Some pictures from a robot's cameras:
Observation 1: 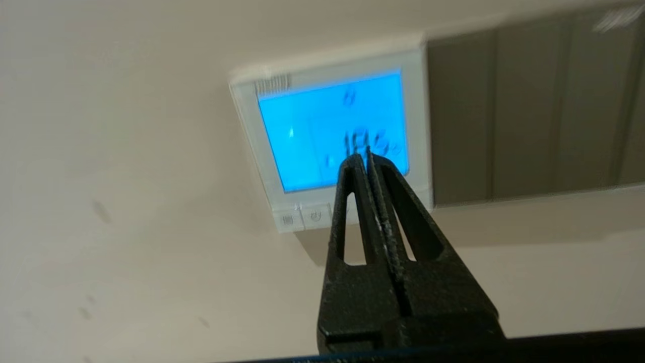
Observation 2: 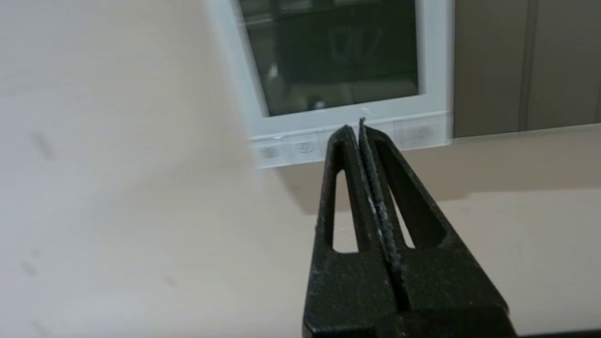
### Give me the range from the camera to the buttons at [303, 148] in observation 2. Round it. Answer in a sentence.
It's roughly 6 inches from the lens.

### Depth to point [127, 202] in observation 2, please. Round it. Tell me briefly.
Estimated at 8 inches.

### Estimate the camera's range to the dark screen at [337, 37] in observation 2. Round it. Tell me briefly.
5 inches or so.

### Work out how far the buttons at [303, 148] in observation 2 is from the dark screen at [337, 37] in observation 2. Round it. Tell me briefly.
Approximately 2 inches.

